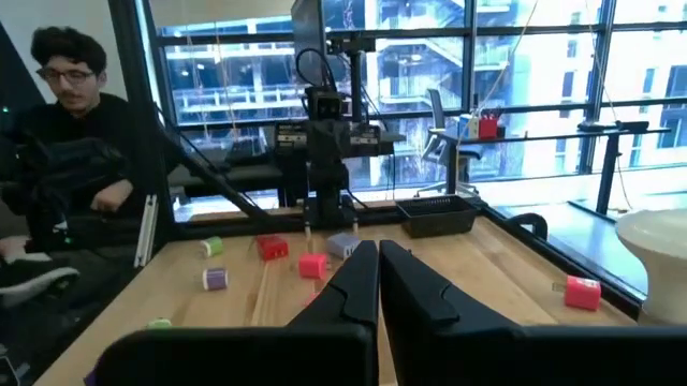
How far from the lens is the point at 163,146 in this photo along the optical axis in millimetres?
711

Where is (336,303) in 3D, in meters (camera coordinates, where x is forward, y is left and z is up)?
(0.066, 0.003, -0.021)

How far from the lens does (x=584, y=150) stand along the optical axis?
3.73 meters

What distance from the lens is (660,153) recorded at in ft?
11.96

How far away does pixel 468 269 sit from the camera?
591 millimetres

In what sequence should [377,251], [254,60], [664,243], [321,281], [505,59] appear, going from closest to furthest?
1. [377,251]
2. [664,243]
3. [321,281]
4. [254,60]
5. [505,59]

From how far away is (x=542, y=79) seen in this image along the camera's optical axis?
378.6 centimetres

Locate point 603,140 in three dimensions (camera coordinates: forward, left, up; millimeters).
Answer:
(3687, -2690, 545)

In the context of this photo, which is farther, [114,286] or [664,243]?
[114,286]

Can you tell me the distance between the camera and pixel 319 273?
1.898 feet

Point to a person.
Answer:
(64,128)

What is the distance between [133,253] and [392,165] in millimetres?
2986

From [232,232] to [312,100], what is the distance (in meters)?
0.35

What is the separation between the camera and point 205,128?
3595 mm

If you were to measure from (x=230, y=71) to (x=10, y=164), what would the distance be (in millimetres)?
3053

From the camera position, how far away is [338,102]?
625mm

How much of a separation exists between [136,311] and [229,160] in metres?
0.73
